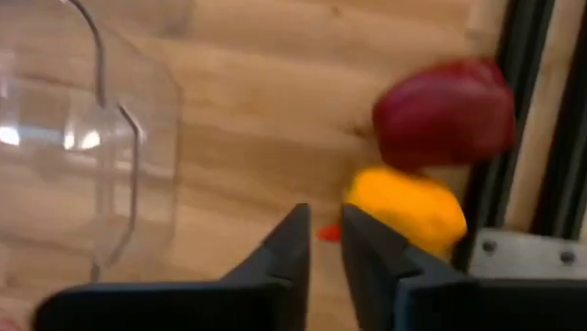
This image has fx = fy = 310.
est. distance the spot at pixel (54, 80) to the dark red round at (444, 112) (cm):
28.5
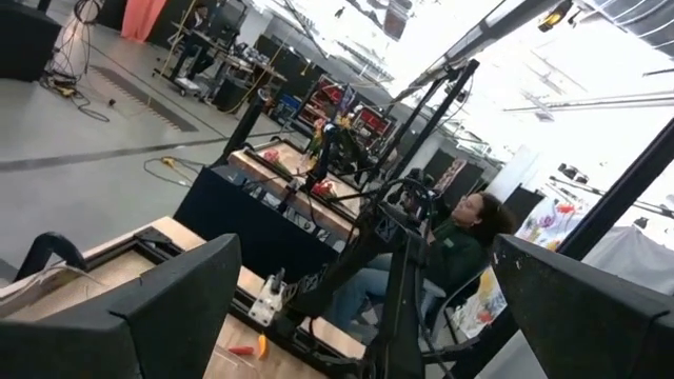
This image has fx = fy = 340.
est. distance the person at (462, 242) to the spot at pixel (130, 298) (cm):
203.3
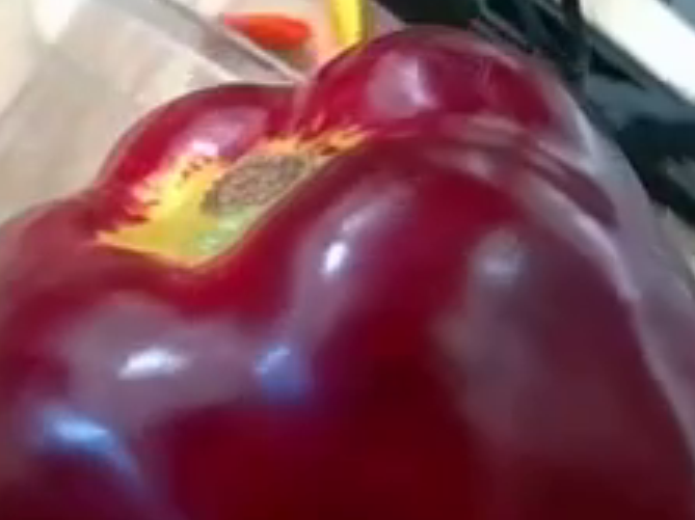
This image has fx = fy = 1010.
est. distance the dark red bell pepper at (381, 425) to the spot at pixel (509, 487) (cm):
0.9
